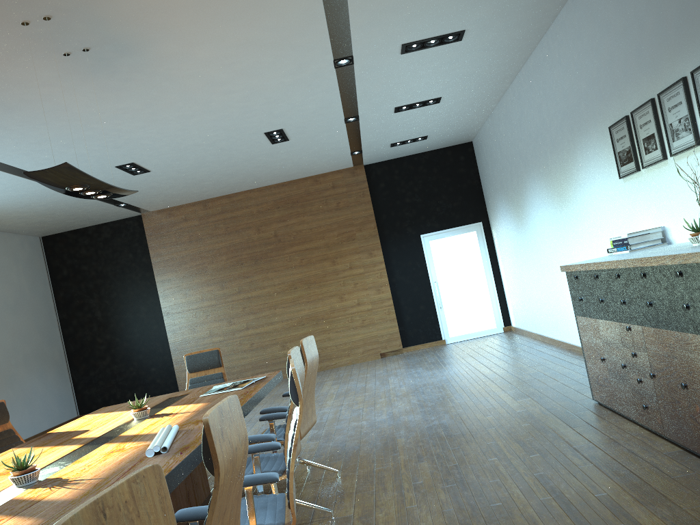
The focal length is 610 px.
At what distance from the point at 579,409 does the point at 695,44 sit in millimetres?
2922

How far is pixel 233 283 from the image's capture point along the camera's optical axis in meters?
11.7

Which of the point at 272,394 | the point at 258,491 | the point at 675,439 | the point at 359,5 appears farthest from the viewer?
the point at 272,394

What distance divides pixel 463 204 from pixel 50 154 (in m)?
7.27

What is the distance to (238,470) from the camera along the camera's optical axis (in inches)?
85.9

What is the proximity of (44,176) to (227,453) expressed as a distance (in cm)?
287

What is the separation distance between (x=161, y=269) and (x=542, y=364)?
752 centimetres

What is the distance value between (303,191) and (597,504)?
920 cm

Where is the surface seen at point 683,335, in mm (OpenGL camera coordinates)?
(1905, -259, -3454)

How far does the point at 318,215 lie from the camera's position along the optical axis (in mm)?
11646

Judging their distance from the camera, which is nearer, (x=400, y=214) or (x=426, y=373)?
(x=426, y=373)

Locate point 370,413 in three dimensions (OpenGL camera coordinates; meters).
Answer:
(0.23, -1.39, -6.81)

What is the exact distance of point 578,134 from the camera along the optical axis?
6.31m

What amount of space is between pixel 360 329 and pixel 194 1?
310 inches

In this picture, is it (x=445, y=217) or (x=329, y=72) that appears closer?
(x=329, y=72)

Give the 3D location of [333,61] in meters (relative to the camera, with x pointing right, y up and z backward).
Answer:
(-0.16, 2.32, -6.15)

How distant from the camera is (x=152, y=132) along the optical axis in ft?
23.4

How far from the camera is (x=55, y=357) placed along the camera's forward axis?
11.6m

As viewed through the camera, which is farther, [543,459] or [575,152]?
[575,152]

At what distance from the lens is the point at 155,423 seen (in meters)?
4.14

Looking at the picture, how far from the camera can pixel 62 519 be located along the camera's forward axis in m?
1.08

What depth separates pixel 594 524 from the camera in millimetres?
3050

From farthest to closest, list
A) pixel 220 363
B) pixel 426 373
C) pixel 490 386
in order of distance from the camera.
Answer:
1. pixel 426 373
2. pixel 490 386
3. pixel 220 363
